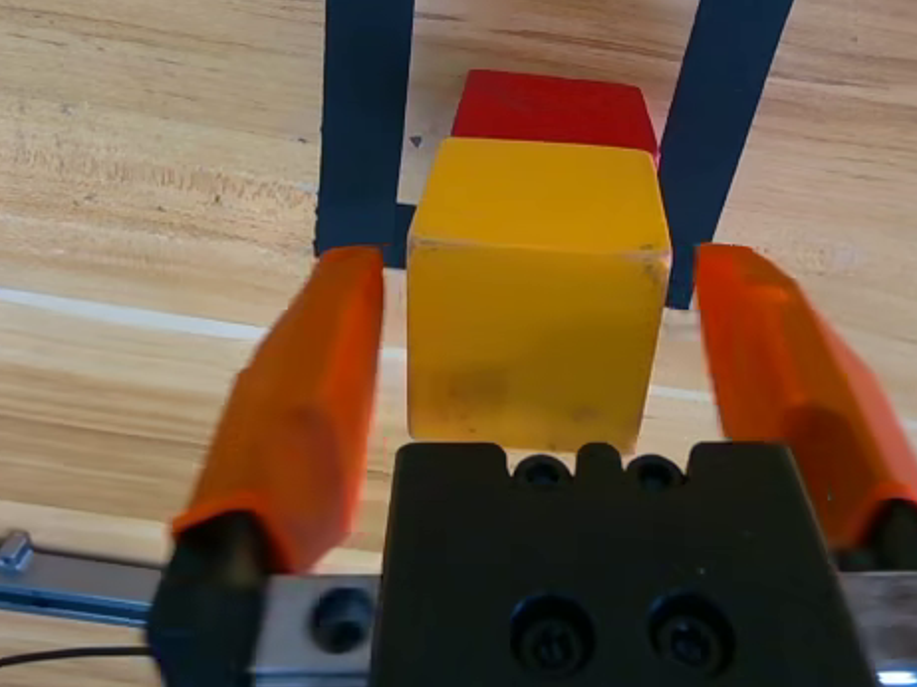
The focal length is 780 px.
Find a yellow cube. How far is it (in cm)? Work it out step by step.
Pixel: (538, 243)
Edges: (408, 287), (662, 303)
Size in the image = sqrt((662 - 408)^2 + (303 - 287)^2) = 255 px
Physical size: about 3.7 cm
Distance = focal length * physical size / size in the image = 780 * 3.7 / 255 = 11.3 cm
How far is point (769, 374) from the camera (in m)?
0.113
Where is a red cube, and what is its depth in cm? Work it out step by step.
Pixel: (517, 106)
Edges: (461, 100), (652, 123)
Size in the image = sqrt((652 - 461)^2 + (123 - 100)^2) = 192 px
Physical size: about 4.0 cm
Distance = focal length * physical size / size in the image = 780 * 4.0 / 192 = 16.2 cm
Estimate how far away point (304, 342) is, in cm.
11.1
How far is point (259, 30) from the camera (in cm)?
17.8
